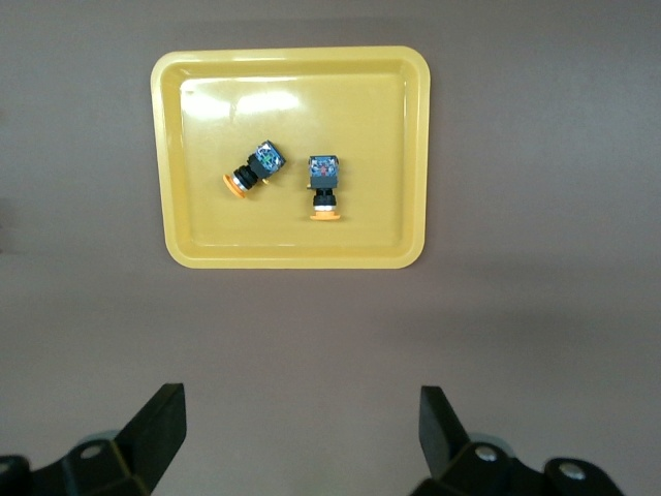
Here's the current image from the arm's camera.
<question>From where this photo was taken, how far away is the tray near (196,244) in metres?</question>
<answer>Around 0.545 metres</answer>
<question>how far away is point (579,185) from the camera in this shot
[metres]</question>
<answer>Around 0.503 metres</answer>
<question>how far between the tray near (196,244) and point (579,185)
[metres]</question>
<answer>Around 0.507 metres</answer>
<question>Of point (625,256) and point (88,427), which has the smaller depth?</question>
<answer>Point (625,256)</answer>
